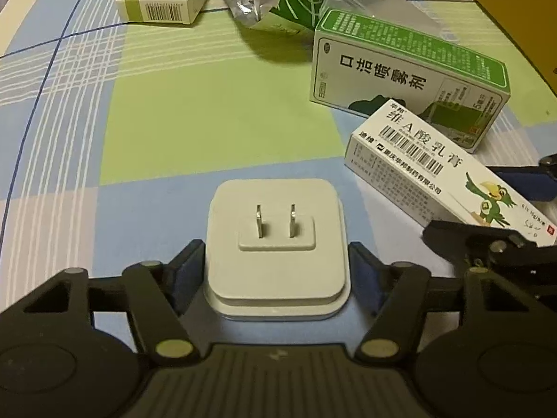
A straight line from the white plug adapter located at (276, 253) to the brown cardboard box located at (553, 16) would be 11.8 in long.
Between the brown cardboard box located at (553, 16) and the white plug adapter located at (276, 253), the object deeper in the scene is the brown cardboard box.
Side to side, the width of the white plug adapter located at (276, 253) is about 2.2 in.
